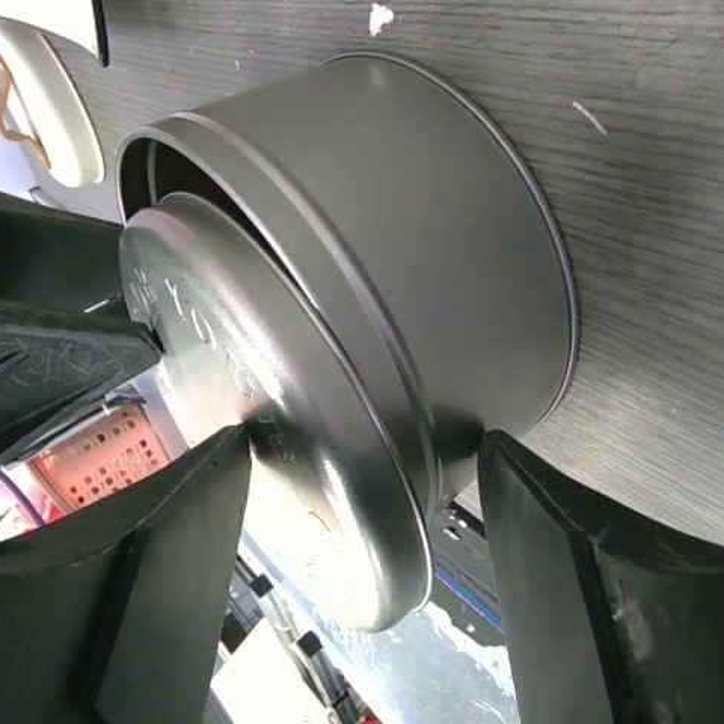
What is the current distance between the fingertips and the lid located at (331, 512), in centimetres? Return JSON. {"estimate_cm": 2.5}
